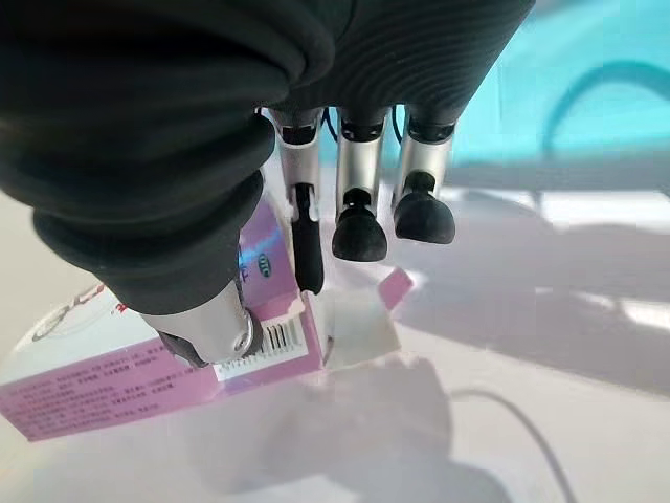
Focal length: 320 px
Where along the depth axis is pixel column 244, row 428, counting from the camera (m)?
About 0.233 metres
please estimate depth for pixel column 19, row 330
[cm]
About 34.3 centimetres
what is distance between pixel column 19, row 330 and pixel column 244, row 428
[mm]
About 295 millimetres
